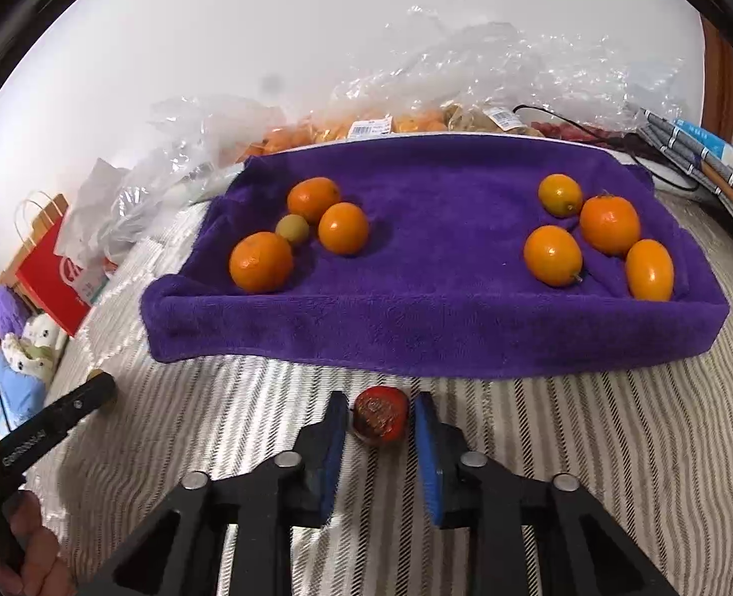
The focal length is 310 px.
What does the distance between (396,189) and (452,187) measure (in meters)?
0.047

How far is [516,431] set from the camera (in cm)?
10.7

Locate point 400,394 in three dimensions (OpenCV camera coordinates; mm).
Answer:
(13, 37, 114)

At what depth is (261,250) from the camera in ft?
0.575

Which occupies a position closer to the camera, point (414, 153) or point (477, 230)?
point (477, 230)

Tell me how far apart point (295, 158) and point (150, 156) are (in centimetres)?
18.1

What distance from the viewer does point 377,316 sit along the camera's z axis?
4.73 inches

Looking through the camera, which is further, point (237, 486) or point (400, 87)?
point (400, 87)

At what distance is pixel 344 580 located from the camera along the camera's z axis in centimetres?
7.7

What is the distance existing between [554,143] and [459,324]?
0.232 metres

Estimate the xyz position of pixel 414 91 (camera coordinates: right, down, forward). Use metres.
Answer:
(0.057, -0.268, 0.331)

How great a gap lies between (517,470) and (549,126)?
387mm

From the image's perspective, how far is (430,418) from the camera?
0.316 ft

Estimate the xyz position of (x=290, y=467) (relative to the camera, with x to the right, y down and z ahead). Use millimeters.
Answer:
(-21, 45, 72)

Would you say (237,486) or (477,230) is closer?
(237,486)

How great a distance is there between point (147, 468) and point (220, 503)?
0.112 meters

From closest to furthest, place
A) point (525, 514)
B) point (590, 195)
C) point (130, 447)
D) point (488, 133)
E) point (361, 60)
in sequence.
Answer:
1. point (525, 514)
2. point (130, 447)
3. point (590, 195)
4. point (488, 133)
5. point (361, 60)

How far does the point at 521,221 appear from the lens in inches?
7.44

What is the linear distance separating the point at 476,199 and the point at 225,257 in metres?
0.188

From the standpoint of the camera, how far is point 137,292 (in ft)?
0.813

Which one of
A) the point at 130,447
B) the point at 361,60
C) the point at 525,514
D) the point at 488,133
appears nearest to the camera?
the point at 525,514

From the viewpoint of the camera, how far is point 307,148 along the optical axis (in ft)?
0.950

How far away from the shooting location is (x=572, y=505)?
1.94 inches
